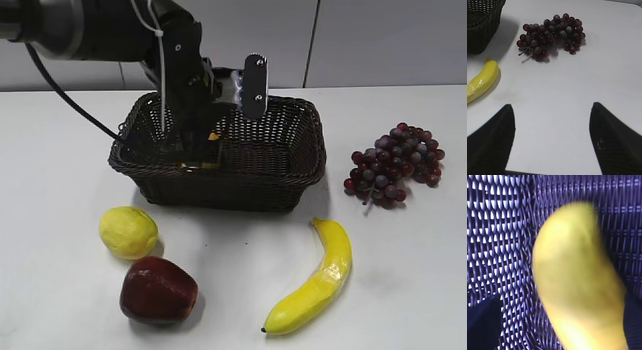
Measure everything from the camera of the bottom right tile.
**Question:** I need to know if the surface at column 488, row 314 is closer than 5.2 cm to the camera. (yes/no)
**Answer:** No.

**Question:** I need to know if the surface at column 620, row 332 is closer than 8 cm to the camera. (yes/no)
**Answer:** No.

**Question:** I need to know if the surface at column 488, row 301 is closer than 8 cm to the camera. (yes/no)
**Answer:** No.

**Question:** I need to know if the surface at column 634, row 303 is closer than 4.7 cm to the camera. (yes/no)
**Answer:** No.

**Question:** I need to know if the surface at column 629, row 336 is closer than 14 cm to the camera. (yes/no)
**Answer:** Yes.

